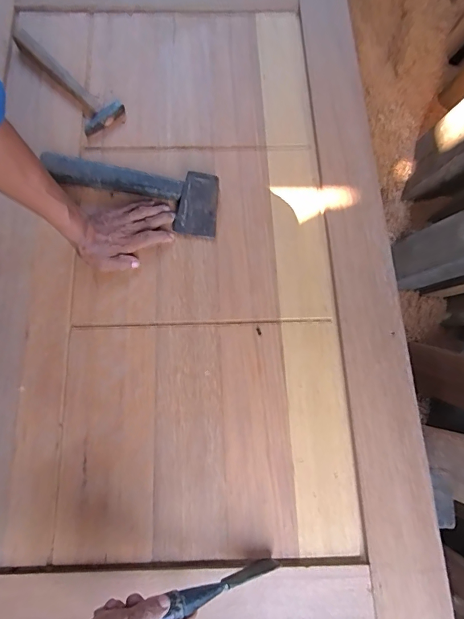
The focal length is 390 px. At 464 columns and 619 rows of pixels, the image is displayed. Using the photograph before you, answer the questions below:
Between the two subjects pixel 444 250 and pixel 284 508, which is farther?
pixel 444 250

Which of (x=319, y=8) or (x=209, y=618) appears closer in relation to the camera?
(x=209, y=618)

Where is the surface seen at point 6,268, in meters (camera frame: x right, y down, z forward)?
(-0.395, -0.070, 0.665)

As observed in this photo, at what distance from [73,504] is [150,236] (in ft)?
1.443

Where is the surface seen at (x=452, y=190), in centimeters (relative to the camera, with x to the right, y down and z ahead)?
(48.3, -25.8, 90.0)

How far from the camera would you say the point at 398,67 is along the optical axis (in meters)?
0.954

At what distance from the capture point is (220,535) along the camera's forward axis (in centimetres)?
52.5

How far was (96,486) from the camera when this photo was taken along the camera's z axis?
1.764 ft

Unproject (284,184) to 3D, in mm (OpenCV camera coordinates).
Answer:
(95, -229, 743)

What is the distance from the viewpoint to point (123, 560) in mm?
507

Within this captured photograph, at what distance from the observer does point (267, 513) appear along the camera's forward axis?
0.541 meters

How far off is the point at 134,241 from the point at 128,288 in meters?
0.082

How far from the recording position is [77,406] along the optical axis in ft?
1.916

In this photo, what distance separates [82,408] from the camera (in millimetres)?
581

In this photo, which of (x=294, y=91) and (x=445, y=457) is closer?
(x=445, y=457)

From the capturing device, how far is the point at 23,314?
63.0 cm

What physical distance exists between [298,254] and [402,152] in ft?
1.510

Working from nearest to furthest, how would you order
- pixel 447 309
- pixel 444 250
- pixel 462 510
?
pixel 462 510
pixel 444 250
pixel 447 309

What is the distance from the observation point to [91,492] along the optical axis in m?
0.535

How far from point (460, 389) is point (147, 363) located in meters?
0.601

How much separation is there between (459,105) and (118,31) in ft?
2.334

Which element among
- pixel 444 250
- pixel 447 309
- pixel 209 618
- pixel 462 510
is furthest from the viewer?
pixel 447 309

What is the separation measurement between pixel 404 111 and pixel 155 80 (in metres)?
0.593
